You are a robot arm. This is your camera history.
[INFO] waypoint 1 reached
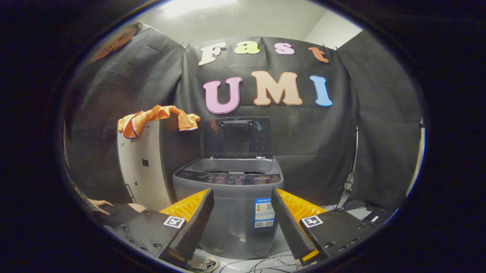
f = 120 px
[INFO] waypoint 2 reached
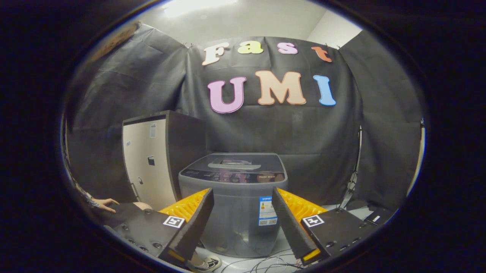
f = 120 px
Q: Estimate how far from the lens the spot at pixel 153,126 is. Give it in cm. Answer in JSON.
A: {"value_cm": 35}
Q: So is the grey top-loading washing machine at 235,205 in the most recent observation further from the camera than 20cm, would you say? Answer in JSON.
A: {"value": true}
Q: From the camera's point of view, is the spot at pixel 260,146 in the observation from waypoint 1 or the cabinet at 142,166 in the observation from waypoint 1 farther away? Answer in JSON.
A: {"value": "spot at pixel 260,146 in the observation from waypoint 1"}
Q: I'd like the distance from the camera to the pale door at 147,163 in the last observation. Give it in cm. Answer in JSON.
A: {"value_cm": 37}
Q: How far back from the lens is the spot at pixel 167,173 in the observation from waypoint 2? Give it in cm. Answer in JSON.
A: {"value_cm": 36}
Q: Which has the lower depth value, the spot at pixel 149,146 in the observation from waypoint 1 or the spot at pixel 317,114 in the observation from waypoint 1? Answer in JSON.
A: {"value": "spot at pixel 149,146 in the observation from waypoint 1"}
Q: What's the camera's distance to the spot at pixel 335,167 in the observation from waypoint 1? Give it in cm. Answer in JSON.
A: {"value_cm": 75}
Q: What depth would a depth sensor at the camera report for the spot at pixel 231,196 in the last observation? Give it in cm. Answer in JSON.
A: {"value_cm": 33}
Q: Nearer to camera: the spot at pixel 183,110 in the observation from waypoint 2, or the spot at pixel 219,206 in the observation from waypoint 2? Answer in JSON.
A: {"value": "spot at pixel 219,206 in the observation from waypoint 2"}
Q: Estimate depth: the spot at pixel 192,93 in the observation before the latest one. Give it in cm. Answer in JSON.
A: {"value_cm": 84}
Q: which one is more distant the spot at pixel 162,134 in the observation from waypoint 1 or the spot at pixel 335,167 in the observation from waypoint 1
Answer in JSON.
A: {"value": "spot at pixel 335,167 in the observation from waypoint 1"}
